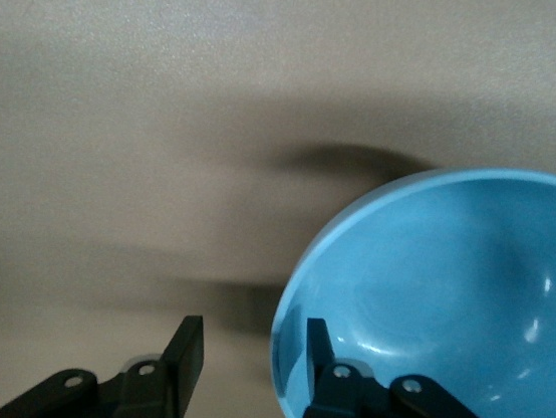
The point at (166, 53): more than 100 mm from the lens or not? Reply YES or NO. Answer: YES
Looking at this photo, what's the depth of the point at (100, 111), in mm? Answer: Approximately 160 mm
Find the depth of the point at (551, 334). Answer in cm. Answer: Approximately 16.3 cm
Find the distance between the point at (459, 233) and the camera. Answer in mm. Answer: Approximately 165 mm
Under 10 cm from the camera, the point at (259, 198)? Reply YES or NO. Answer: NO
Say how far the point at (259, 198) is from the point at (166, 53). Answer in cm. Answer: Approximately 7.0 cm
